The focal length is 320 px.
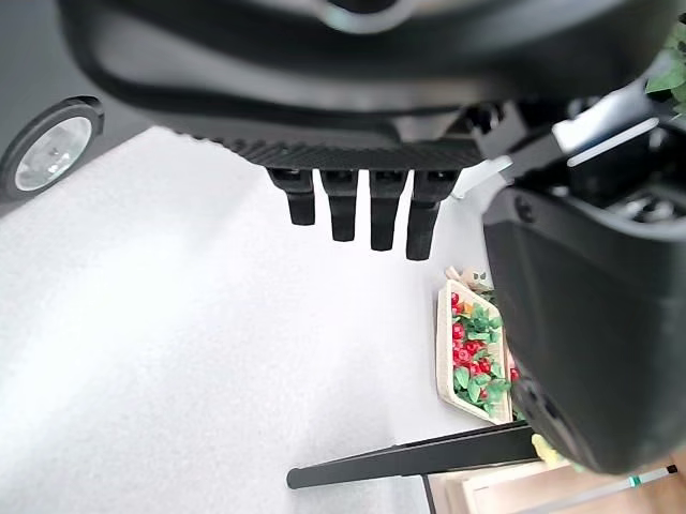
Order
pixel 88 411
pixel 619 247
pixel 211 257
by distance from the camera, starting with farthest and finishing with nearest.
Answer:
pixel 211 257 → pixel 88 411 → pixel 619 247

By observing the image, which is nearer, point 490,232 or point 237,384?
point 490,232

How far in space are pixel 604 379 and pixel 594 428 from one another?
1.4 cm

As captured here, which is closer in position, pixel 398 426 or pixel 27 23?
pixel 27 23

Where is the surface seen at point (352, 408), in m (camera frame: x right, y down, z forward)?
(-0.011, 0.320, 0.737)

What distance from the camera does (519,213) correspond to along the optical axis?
0.208 ft

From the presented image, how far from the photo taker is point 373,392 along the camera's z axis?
31.44 inches

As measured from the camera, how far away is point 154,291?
0.563m

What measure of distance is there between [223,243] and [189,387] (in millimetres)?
300

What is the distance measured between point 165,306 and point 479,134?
62.2 cm

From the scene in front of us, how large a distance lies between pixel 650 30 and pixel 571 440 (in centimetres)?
8.1

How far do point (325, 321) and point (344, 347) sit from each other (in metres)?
0.080

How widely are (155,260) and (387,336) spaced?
1.963ft

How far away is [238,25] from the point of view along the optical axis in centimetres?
4.3

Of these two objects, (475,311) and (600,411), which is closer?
(600,411)

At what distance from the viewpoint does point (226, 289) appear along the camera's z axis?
66.1 cm

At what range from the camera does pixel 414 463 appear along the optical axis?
0.418 meters

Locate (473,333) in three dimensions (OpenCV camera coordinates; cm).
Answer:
(41.1, 23.4, 115.0)

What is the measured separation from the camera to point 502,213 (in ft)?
0.220

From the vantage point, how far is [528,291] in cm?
6.9

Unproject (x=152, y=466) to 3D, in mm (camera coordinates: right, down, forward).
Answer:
(-286, 279, 456)

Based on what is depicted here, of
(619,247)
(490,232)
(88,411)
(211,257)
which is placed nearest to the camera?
(619,247)

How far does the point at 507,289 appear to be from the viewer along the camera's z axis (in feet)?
0.244
